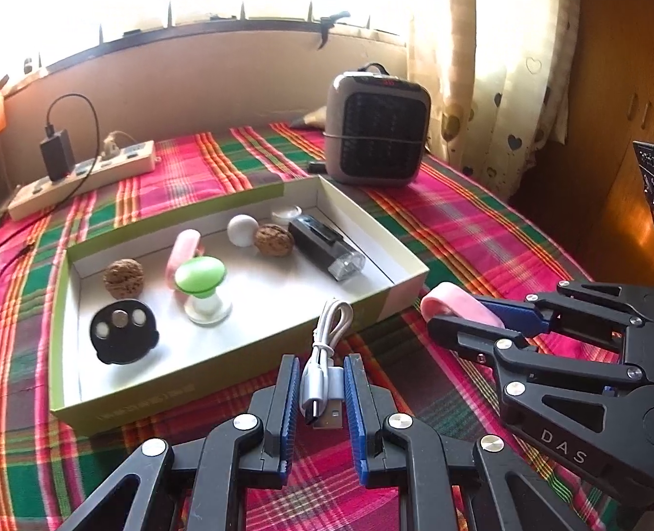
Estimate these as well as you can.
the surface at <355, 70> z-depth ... 57.4 cm
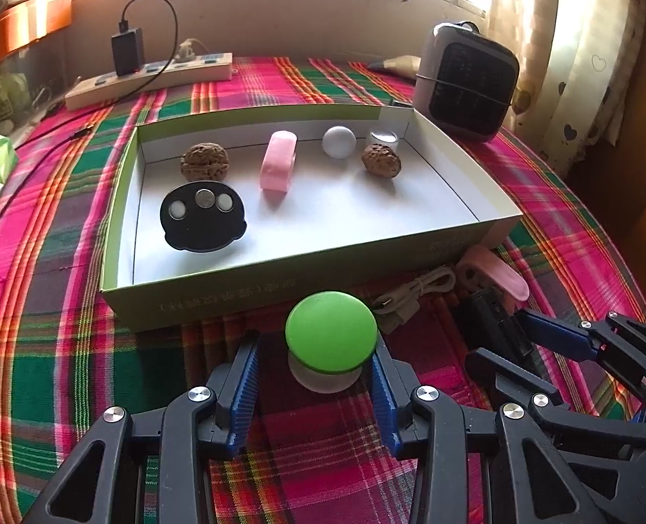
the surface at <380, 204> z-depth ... 19.9 cm
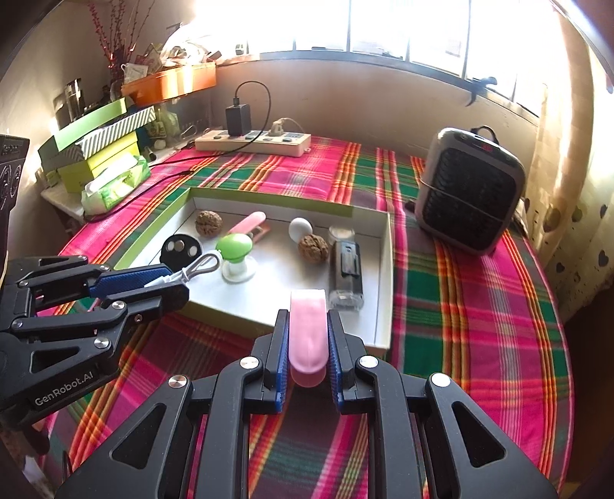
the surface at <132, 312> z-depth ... 9.5 cm
